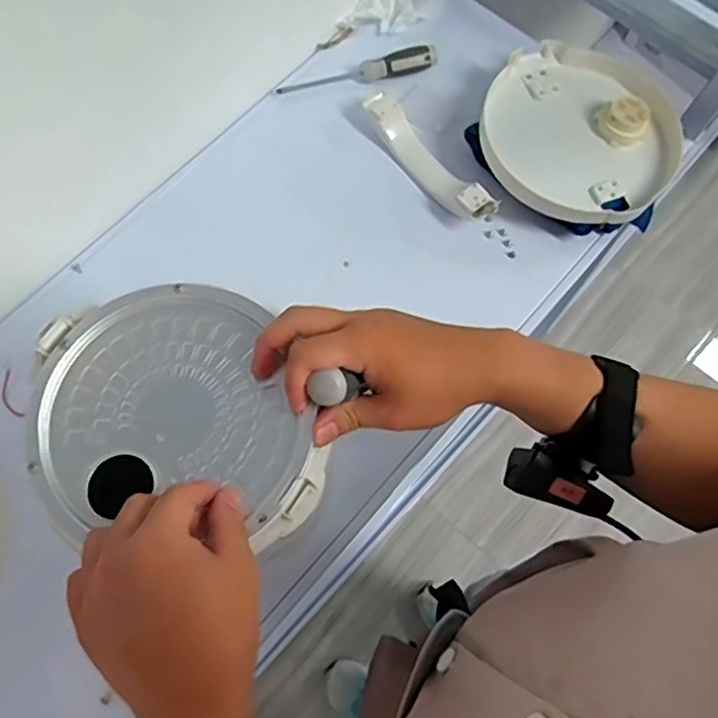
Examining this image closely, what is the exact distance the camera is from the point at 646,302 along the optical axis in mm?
1764

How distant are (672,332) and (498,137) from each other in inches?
53.12

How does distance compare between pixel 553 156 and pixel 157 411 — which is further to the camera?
pixel 553 156

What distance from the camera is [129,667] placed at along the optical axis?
319 millimetres

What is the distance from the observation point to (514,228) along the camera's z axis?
68.8 centimetres

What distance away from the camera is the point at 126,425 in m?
0.428

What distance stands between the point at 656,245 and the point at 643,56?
43.35 inches

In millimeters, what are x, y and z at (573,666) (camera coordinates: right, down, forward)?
(101, 144, 303)

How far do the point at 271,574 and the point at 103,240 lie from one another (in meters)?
0.917

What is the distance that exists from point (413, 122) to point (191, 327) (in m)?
0.422

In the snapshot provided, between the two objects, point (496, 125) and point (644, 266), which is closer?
point (496, 125)

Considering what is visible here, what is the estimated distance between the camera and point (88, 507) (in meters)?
0.406

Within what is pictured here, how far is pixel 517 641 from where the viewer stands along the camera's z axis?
353 mm

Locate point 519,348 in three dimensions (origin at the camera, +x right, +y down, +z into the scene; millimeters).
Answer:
(106, -7, 427)

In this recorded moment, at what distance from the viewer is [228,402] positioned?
0.433 m

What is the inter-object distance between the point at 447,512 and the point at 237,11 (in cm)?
119.2

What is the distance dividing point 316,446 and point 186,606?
0.134m

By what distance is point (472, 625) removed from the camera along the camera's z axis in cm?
40.4

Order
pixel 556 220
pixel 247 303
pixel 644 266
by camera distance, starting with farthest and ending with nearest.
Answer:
pixel 644 266 → pixel 556 220 → pixel 247 303

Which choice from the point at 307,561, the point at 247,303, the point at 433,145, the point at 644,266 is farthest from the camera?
the point at 644,266

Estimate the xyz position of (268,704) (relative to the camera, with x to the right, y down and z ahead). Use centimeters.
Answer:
(-18.3, 69.9, 130.7)

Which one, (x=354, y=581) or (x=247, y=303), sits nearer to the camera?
(x=247, y=303)

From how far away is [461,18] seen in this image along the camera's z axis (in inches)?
31.22
